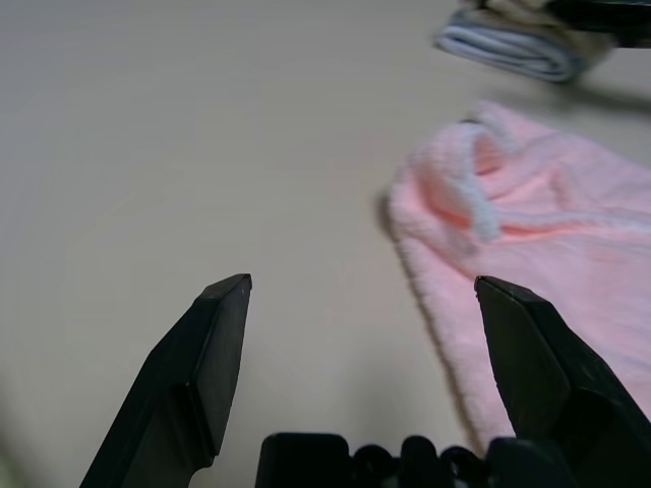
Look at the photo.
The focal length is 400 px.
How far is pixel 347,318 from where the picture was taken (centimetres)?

21.0

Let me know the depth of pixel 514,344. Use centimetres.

9.6

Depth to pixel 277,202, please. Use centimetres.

27.2

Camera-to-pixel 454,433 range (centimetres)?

17.5

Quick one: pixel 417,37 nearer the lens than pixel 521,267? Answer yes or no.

no

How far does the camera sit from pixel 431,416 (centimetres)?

18.0

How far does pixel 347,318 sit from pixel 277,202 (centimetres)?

10.2

